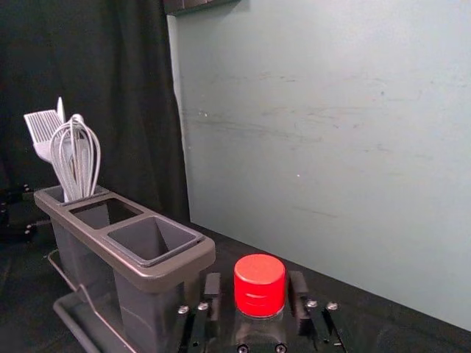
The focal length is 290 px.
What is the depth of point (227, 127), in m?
0.863
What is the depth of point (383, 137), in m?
0.605
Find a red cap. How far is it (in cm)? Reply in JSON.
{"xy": [259, 272], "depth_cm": 14.8}
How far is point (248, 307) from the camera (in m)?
0.146
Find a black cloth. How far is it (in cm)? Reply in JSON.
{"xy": [96, 53], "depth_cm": 80.0}
